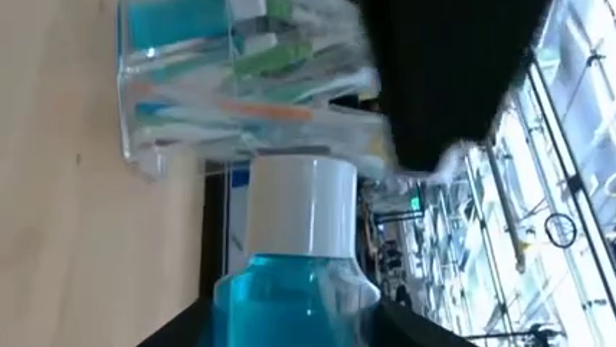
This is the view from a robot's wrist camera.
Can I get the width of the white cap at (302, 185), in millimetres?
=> 22 mm
